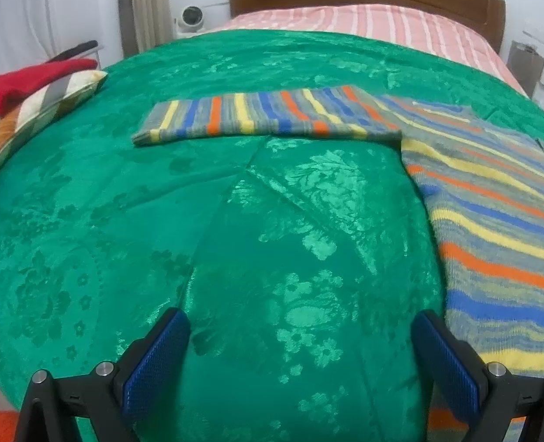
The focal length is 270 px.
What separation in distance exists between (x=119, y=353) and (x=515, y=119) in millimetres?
666

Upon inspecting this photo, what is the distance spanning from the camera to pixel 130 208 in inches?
5.91

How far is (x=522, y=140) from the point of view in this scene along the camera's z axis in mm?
264

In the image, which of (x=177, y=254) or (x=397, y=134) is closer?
(x=177, y=254)

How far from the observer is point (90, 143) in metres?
0.227

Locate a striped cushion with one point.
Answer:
[48,106]

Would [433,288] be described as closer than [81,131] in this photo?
Yes

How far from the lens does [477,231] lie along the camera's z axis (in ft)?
0.402

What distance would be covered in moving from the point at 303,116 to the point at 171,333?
0.664ft

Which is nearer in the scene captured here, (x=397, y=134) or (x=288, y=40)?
(x=397, y=134)

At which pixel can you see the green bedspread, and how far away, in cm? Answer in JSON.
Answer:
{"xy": [257, 216], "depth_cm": 14.4}

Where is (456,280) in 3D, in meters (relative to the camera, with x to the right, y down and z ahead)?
(0.086, 0.027, 0.103)

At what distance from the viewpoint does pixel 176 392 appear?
0.084m

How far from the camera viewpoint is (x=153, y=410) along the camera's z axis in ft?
0.255

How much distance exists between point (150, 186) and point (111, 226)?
0.039 meters

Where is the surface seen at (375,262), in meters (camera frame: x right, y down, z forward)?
(0.049, 0.020, 0.121)

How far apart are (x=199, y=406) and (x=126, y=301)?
5.7 centimetres

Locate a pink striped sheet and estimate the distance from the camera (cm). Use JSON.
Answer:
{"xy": [367, 23], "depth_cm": 106.6}

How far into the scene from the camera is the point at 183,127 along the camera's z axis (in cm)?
21.6

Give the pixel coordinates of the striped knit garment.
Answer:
[533,250]

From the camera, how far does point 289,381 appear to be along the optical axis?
0.088m
